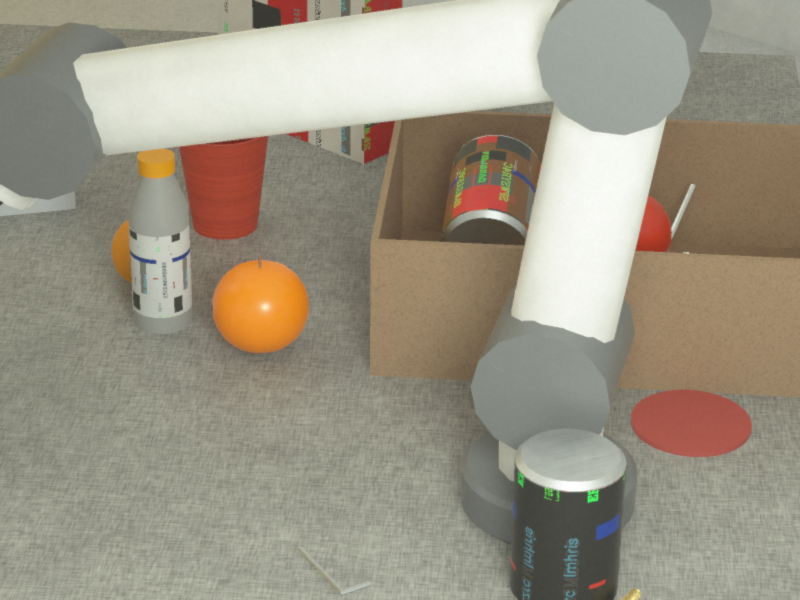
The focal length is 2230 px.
### depth from camera for the hex key at 329,578
[1] 3.04 m
[2] 0.77 m
[3] 6.03 m
[4] 1.53 m
4

### Which is the closer of the two, the spot at 716,442 or the spot at 752,243?
[1] the spot at 716,442
[2] the spot at 752,243
1

### How far from the camera would you say the spot at 398,372 is?
[1] 2.60 m
[2] 1.78 m
2

### Check whether the distance from the camera to the cup at 225,185 is below 3 m.
[1] No
[2] Yes
2

### dist the coaster at 691,423 to the can at 491,192?
[1] 0.06 m
[2] 0.24 m
[3] 0.12 m
[4] 0.47 m
2

### How far from the camera would you say the coaster at 691,423 is?
[1] 1.71 m
[2] 3.46 m
1

### Depth to the can at 491,192, please.
[1] 0.93 m
[2] 1.75 m
2

